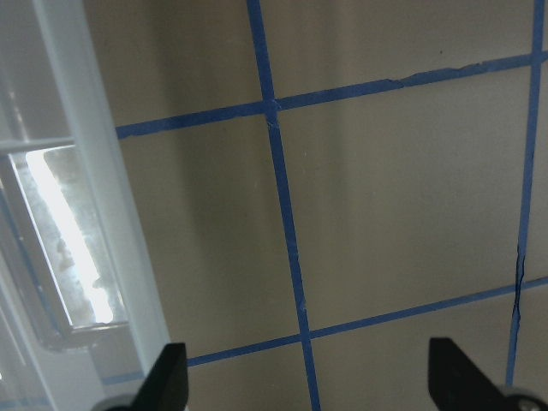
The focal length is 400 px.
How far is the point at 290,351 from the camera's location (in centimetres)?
41.8

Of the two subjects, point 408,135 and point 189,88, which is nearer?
point 189,88

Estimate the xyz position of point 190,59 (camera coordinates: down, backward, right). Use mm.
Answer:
(-114, -306, -65)

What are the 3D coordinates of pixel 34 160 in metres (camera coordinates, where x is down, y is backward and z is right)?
(-0.037, -0.315, -0.191)

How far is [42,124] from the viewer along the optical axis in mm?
307

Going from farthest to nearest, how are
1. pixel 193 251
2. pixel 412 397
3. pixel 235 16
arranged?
pixel 412 397
pixel 193 251
pixel 235 16

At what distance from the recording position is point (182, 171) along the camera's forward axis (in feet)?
1.102

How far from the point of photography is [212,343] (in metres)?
0.401

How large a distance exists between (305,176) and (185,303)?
0.545 feet

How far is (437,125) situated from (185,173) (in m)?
0.225

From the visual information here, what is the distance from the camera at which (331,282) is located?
396 mm

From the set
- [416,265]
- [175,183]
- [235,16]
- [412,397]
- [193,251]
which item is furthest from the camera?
[412,397]

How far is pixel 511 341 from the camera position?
0.460 m

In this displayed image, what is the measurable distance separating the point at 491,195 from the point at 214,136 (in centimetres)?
27.1

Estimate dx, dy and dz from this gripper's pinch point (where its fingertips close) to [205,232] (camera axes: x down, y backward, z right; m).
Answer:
(-0.035, -0.198, -0.075)

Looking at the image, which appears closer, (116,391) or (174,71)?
(174,71)

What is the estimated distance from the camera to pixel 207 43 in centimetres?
30.4

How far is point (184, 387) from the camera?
0.141 meters

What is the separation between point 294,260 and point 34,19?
284mm

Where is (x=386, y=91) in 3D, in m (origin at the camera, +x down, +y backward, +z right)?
(-0.098, -0.336, 0.094)

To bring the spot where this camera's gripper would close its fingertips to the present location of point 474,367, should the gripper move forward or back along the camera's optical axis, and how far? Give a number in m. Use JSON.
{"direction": "back", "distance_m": 0.040}

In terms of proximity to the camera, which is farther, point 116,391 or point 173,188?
point 116,391

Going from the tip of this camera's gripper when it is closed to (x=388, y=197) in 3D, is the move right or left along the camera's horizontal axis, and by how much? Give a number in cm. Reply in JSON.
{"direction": "right", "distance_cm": 9.3}

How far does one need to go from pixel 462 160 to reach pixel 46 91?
1.170ft

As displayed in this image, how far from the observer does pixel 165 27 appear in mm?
296

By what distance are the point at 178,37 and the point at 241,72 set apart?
53mm

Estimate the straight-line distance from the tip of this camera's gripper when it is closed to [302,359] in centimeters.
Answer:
28.4
